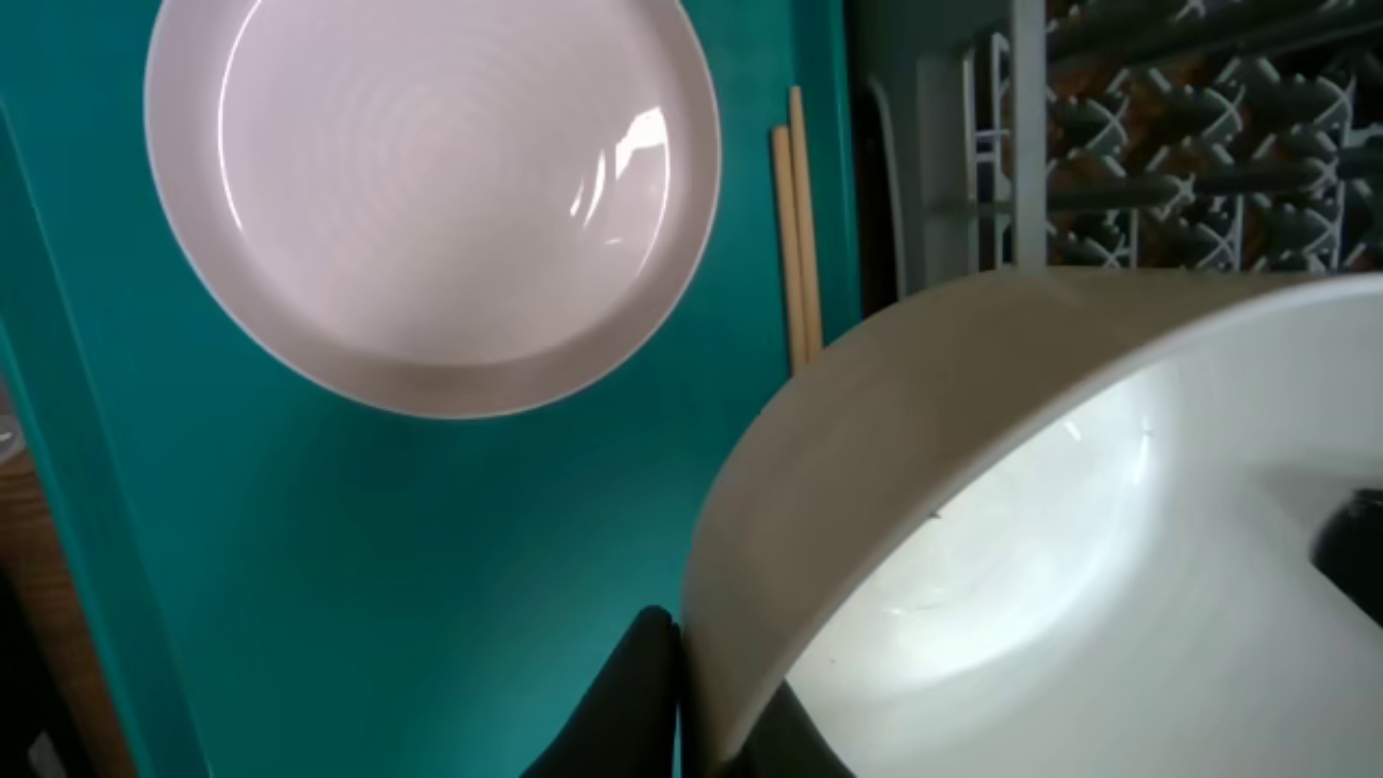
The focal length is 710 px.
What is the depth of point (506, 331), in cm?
26.7
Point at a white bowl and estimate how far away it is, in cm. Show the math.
Location: (435, 161)
Endpoints: (165, 208), (714, 208)
Apparent size = 714 − 165 = 549 px
True size ≈ 18.4 cm
Depth = focal length × true size / apparent size = 710 × 18.4 / 549 = 23.8 cm
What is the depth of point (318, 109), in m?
0.242
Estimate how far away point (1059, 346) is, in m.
0.063
